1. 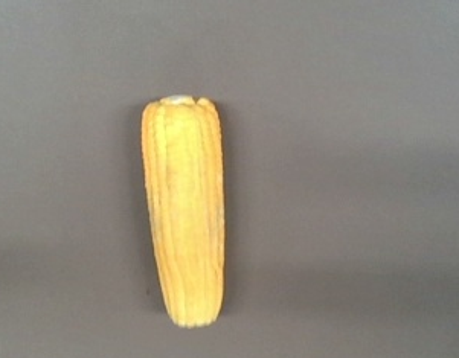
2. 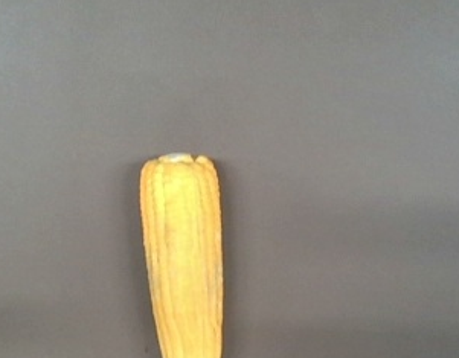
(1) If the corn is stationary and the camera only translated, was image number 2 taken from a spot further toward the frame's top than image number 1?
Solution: yes
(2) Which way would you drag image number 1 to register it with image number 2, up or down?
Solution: down
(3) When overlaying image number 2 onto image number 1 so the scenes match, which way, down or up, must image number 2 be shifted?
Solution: up
